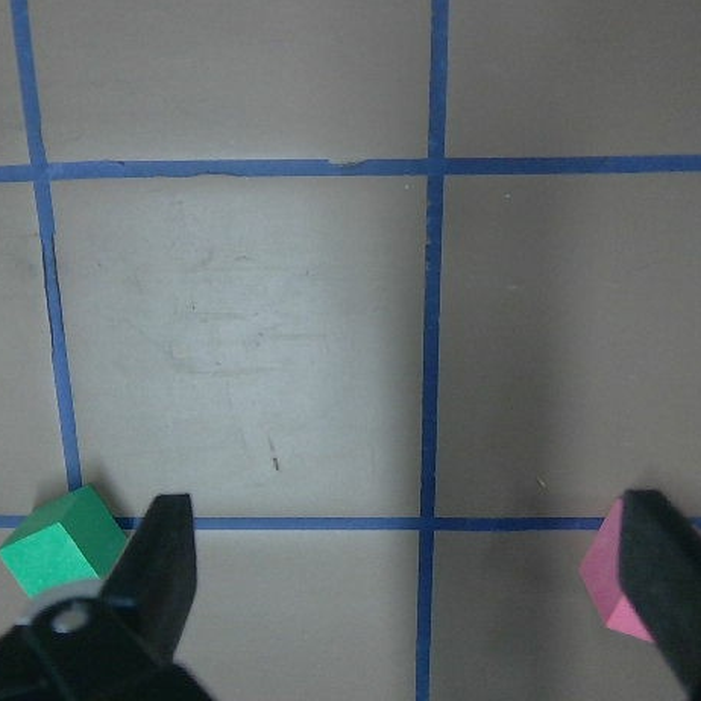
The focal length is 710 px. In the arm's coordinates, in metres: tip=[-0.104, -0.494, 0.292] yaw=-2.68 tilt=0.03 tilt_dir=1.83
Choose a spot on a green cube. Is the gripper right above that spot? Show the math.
Green cube: pixel (72, 540)
Spot straight below the gripper: (386, 289)
Offset right in the image ≈ -0.196 m
Offset up in the image ≈ -0.144 m
Image right, in the arm's axes = (cos(yaw), sin(yaw)) = (cos(-2.68), sin(-2.68)) = (-0.895, -0.445)
Image up, in the arm's axes = (-sin(yaw), cos(yaw)) = (0.445, -0.895)
Move = offset right × image right + offset up × image up = -0.196 × (-0.895, -0.445) + (-0.144) × (0.445, -0.895) = (0.111, 0.216) m
Target = tip + move = (-0.104, -0.494) + (0.111, 0.216) = (0.007, -0.278) m
Distance to move = √(0.111² + 0.216²) = 0.243 m
Lined up (within 0.02 m)? 0.243 ≥ 0.02, so no
